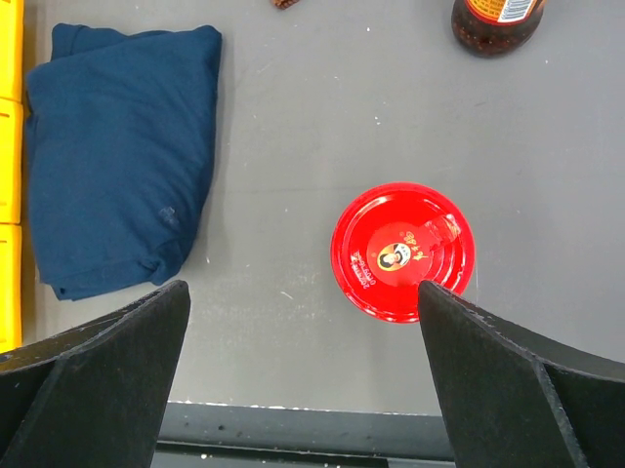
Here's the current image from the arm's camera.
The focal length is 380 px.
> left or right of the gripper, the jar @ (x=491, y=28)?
right
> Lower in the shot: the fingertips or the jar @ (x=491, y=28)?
the fingertips
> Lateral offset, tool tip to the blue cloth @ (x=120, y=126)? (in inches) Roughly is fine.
6 in left
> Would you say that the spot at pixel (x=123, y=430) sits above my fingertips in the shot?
no
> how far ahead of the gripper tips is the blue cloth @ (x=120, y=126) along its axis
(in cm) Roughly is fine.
20 cm
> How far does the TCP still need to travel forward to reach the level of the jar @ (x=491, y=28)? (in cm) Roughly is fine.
22 cm
